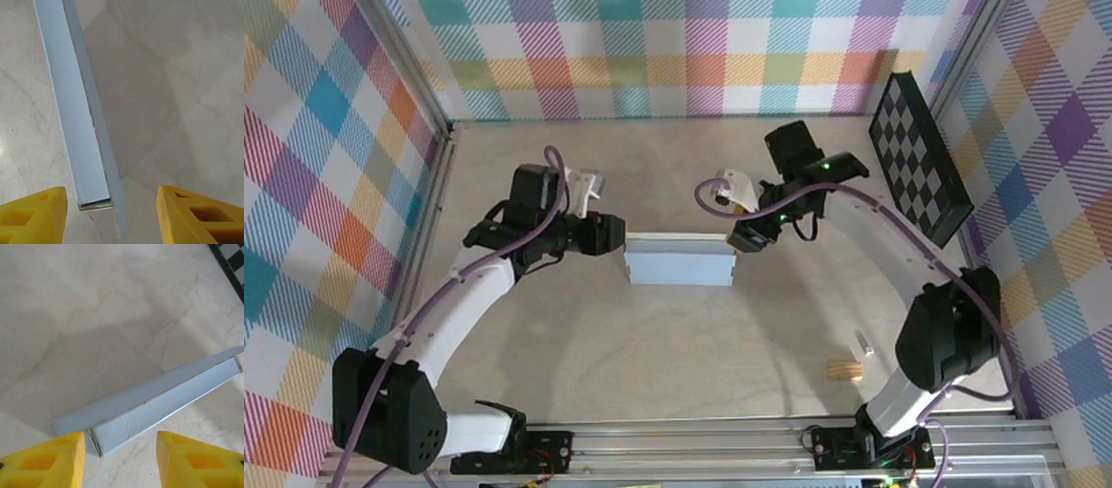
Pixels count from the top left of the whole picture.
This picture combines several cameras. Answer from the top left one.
In the wrist view, how should the gripper be shifted to sit in line with the open box at pixel x=76, y=127 (inches)? Format: JSON Positive means right and up.
=> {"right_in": -1.0, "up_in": 0.2}
Would the open box at pixel x=76, y=127 remain out ahead of the end effector after it moves 3.4 inches forward? Format: JSON
=> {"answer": false}
